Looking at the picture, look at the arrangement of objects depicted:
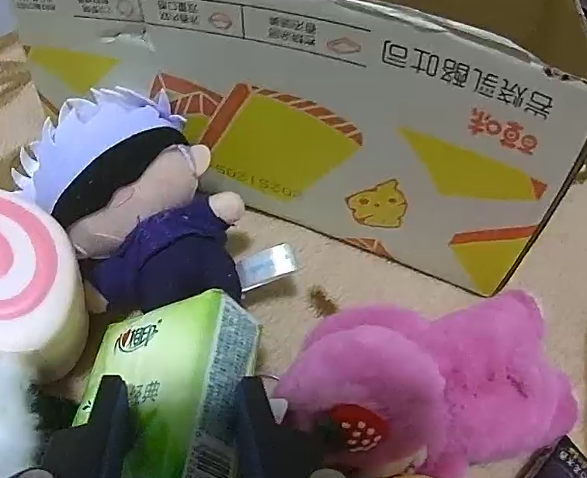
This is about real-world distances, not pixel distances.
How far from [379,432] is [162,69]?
5.94 inches

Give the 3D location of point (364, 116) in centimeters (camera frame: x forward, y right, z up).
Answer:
(16.2, 2.6, 4.2)

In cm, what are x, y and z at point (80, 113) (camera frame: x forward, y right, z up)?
(17.9, -8.5, 5.3)

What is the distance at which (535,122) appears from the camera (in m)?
0.137

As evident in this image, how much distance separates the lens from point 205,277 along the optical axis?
171mm

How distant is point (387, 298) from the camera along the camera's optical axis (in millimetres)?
199

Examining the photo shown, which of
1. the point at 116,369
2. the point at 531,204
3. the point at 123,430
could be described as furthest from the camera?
the point at 531,204

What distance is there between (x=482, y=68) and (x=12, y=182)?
226mm

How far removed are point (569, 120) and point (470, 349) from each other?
78 mm

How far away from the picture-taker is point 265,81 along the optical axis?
0.166 metres

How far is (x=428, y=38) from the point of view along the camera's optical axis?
5.15 inches

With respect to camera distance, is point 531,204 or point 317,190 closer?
point 531,204

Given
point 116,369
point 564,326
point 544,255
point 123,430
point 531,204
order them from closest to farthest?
1. point 123,430
2. point 116,369
3. point 531,204
4. point 564,326
5. point 544,255

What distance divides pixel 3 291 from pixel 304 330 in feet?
0.366

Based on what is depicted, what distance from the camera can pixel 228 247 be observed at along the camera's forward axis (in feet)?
0.684

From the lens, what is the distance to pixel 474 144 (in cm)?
15.2

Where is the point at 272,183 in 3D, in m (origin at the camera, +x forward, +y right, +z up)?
(0.205, -0.009, 0.024)

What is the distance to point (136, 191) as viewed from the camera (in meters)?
0.169

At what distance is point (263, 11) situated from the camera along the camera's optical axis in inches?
5.64

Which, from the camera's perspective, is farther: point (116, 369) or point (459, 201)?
point (459, 201)

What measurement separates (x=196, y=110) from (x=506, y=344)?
0.144 m

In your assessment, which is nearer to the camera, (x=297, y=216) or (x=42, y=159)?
(x=42, y=159)

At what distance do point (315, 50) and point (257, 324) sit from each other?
0.088 metres
